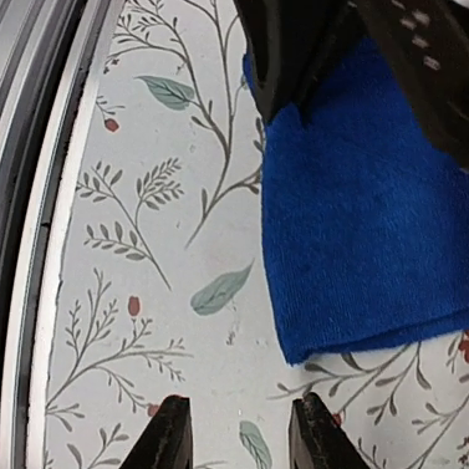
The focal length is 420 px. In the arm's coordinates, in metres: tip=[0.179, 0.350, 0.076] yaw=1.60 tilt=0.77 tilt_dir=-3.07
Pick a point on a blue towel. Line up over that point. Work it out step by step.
Blue towel: at (394, 248)
Going straight down, the gripper lands at: (247, 380)
Gap right in the picture ≈ 0.060 m
Gap up in the picture ≈ 0.050 m
Picture right, in the arm's axes = (cos(yaw), sin(yaw)) = (cos(1.60), sin(1.60)) = (-0.029, 1.000)
Picture up, in the arm's axes = (-sin(yaw), cos(yaw)) = (-1.000, -0.029)
Move = gap right * picture right + gap up * picture up = 0.060 * (-0.029, 1.000) + 0.050 * (-1.000, -0.029) = (-0.052, 0.059) m
New position = tip + move = (0.179, 0.350) + (-0.052, 0.059) = (0.127, 0.409) m
Length of the move = sqrt((-0.052)^2 + 0.059^2) = 0.079 m
Lined up to begin with (within 0.02 m)? 0.079 >= 0.02, so no
